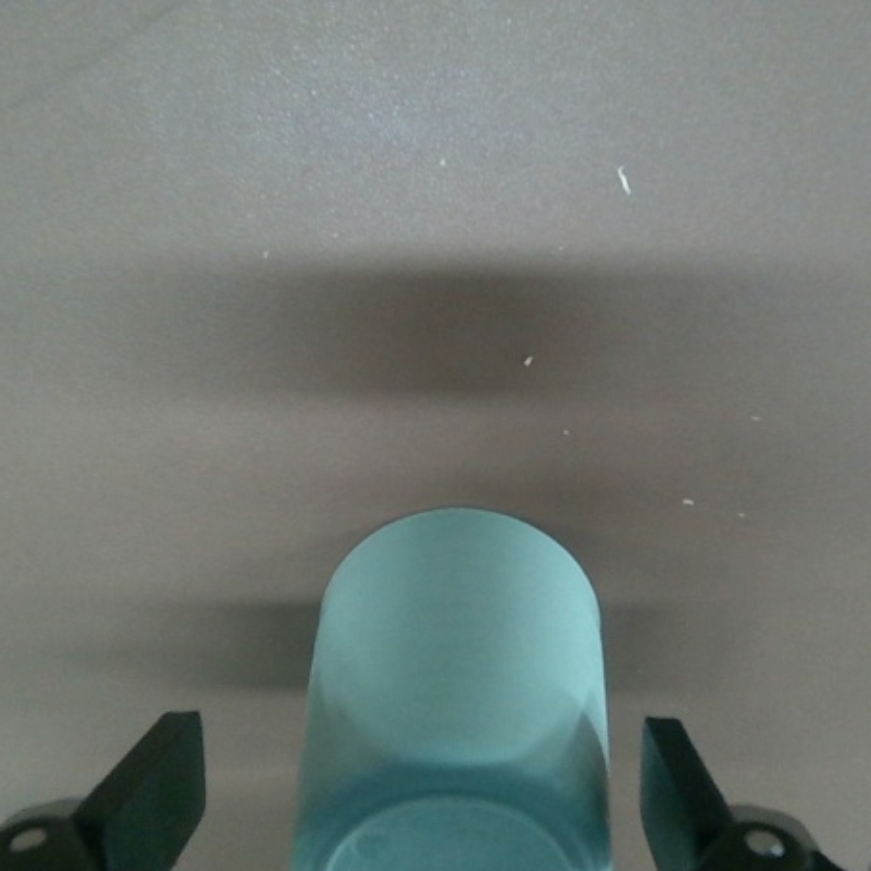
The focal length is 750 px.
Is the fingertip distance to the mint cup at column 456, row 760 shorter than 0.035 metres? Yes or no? No
